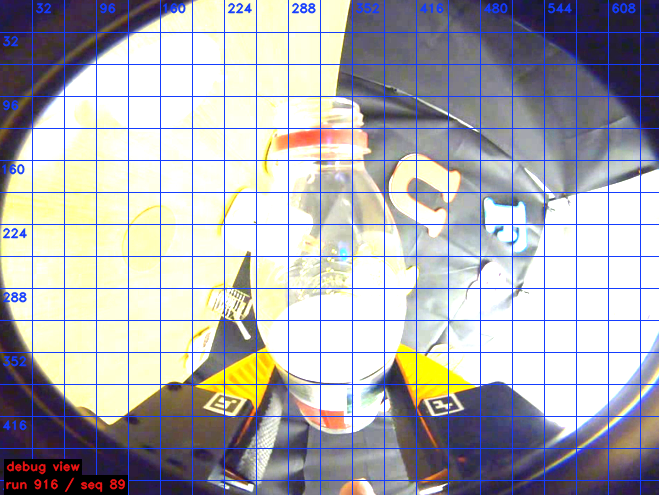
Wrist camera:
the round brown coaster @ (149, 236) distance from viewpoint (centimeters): 26.5
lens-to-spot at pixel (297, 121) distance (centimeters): 7.5
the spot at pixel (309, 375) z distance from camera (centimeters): 8.7
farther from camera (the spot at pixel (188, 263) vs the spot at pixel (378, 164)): spot at pixel (378, 164)
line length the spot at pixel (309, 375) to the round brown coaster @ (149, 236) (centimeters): 32.5
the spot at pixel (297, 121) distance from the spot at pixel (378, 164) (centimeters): 79.8
